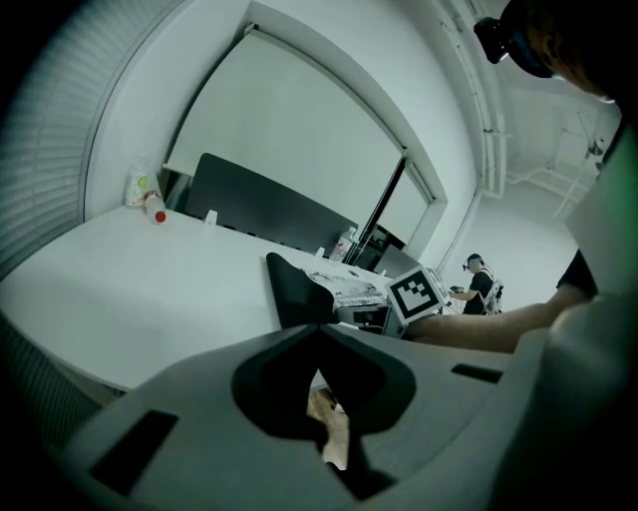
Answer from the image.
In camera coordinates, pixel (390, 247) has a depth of 103.9 cm.
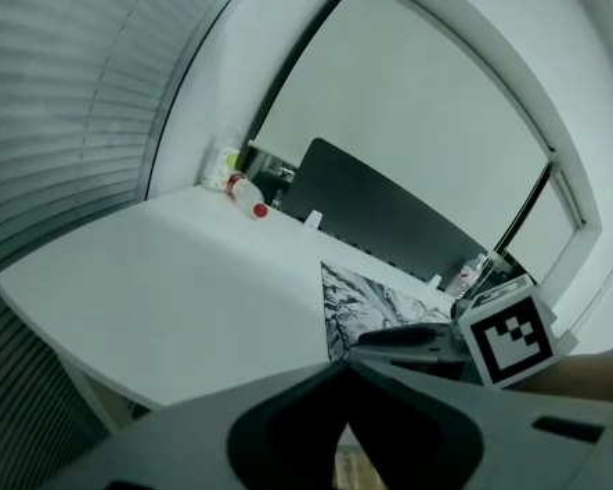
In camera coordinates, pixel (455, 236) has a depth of 63.8 cm.
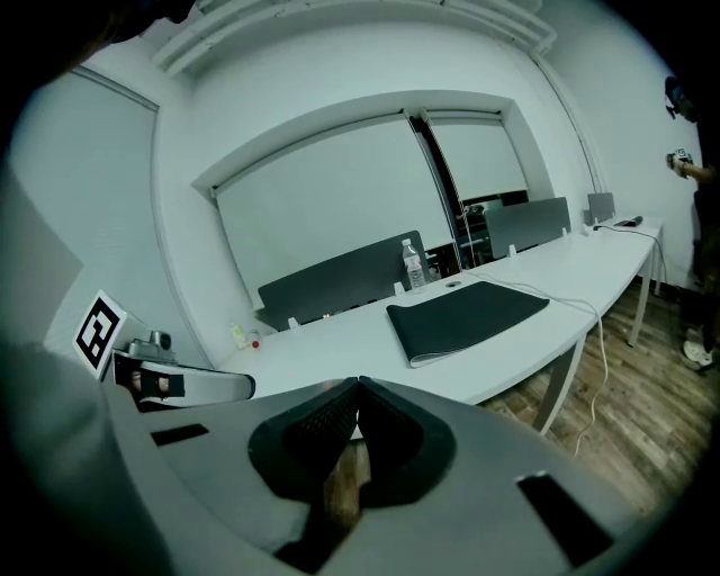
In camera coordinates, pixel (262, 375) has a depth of 45.9 cm.
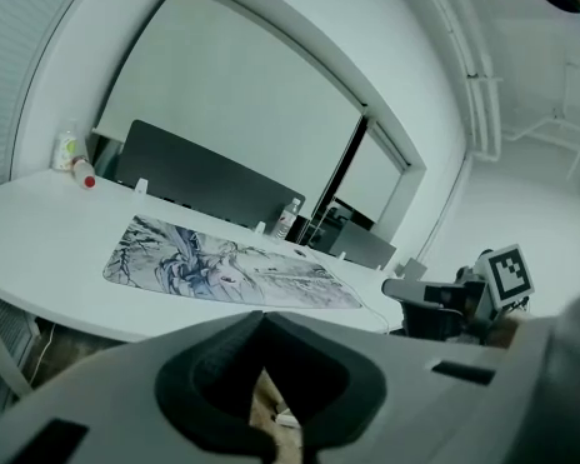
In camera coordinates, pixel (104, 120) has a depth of 48.4 cm.
